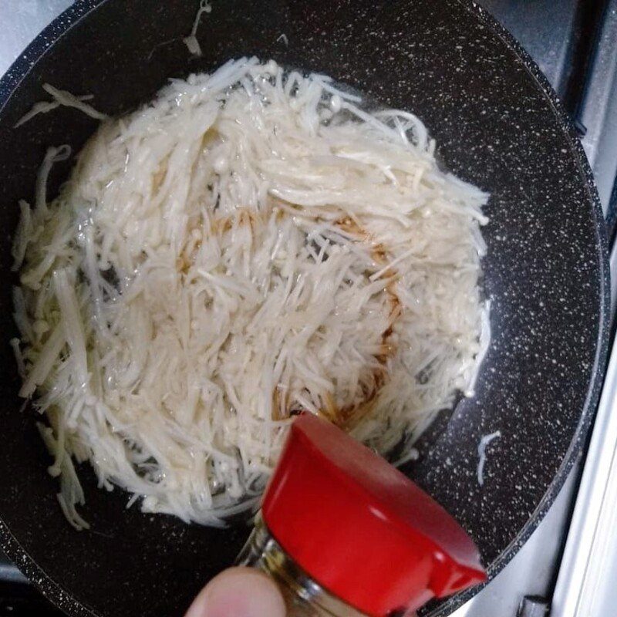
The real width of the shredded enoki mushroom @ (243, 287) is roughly 7.9 inches.
